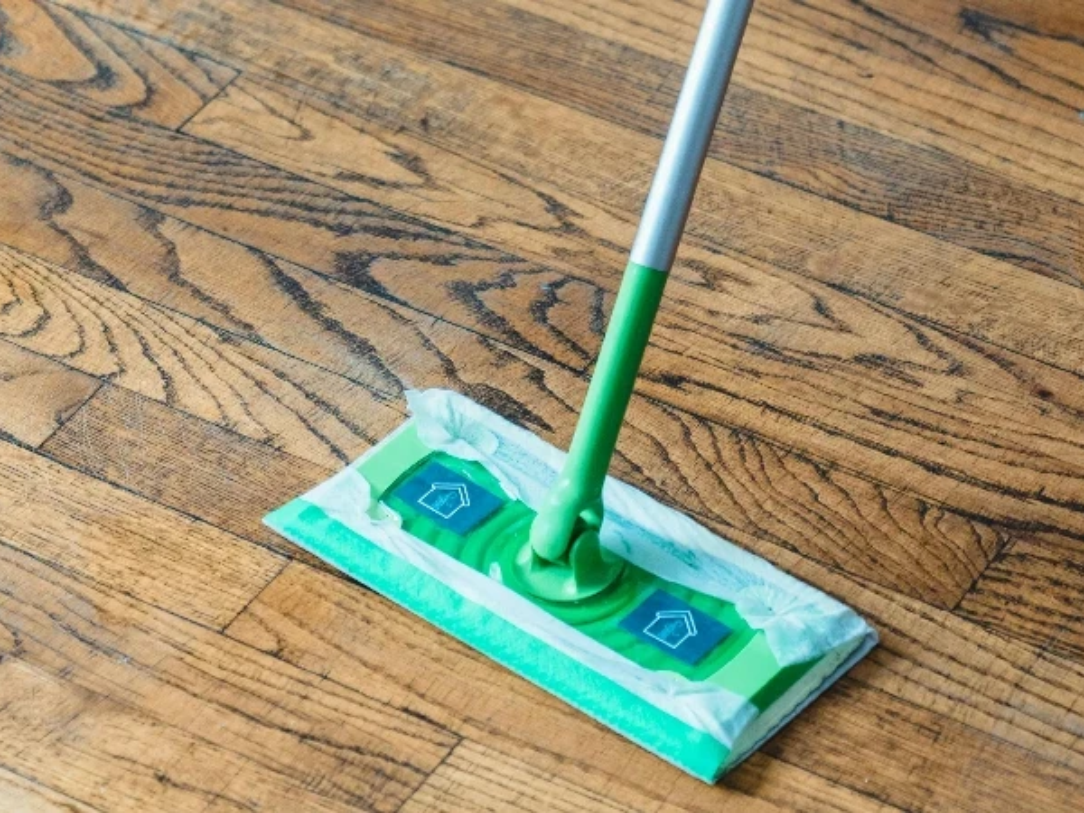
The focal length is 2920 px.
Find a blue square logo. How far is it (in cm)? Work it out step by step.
Pixel: (447, 497)
Edges: (398, 485), (495, 510)
Size in the image = √((495 − 398)² + (510 − 485)²) = 100 px
Actual size ≈ 4.6 cm
Distance from the camera = focal length × actual size ÷ size in the image = 2920 × 4.6 ÷ 100 = 134.3 cm
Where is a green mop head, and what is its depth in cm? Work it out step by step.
Pixel: (604, 645)
Edges: (333, 477), (815, 694)
Size in the image = √((815 − 333)² + (694 − 477)²) = 529 px
Actual size ≈ 23.7 cm
Distance from the camera = focal length × actual size ÷ size in the image = 2920 × 23.7 ÷ 529 = 130.8 cm
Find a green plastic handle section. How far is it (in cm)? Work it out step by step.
Pixel: (598, 425)
Edges: (559, 562), (645, 266)
Size in the image = √((645 − 559)² + (562 − 266)²) = 308 px
Actual size ≈ 13.5 cm
Distance from the camera = focal length × actual size ÷ size in the image = 2920 × 13.5 ÷ 308 = 128.0 cm
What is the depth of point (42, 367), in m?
1.421
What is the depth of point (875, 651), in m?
1.317
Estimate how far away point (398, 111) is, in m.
1.605
